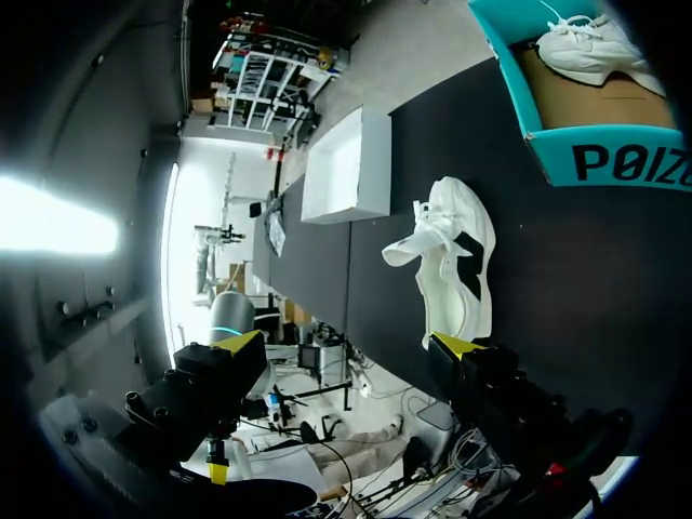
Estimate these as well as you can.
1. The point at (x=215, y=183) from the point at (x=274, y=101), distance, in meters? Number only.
2.008
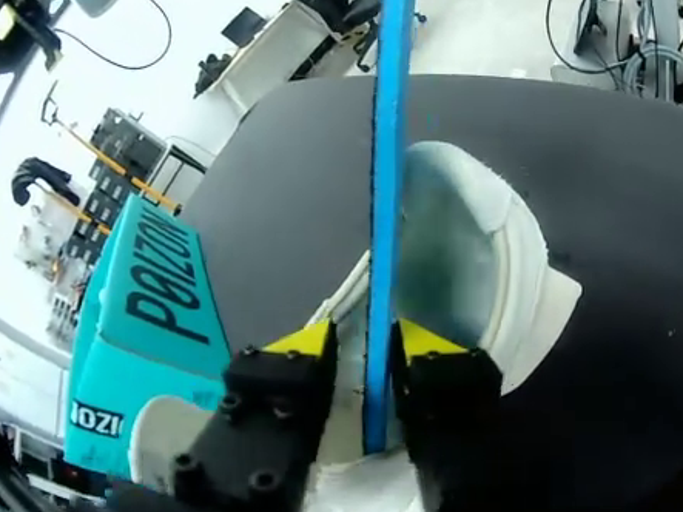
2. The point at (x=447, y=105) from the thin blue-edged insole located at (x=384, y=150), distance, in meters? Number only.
0.264
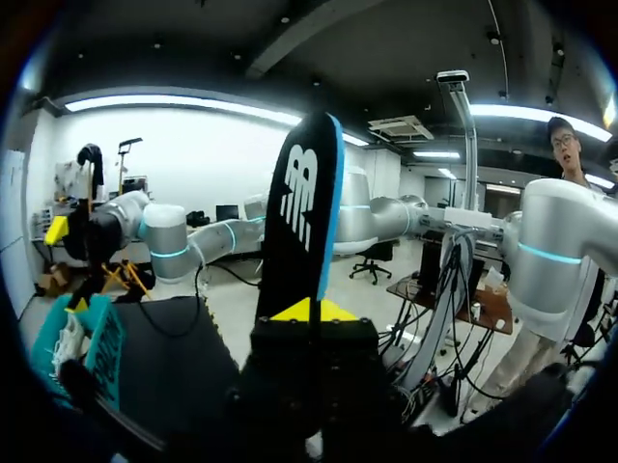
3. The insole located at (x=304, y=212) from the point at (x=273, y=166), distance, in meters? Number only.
3.375
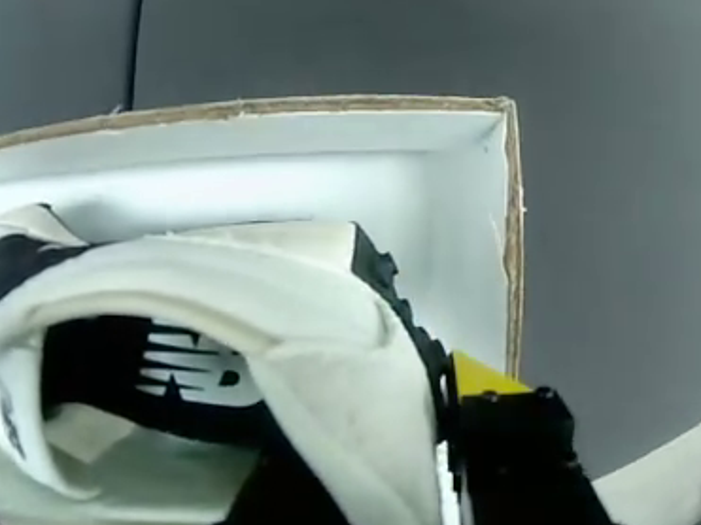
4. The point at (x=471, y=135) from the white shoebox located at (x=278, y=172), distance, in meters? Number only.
0.093
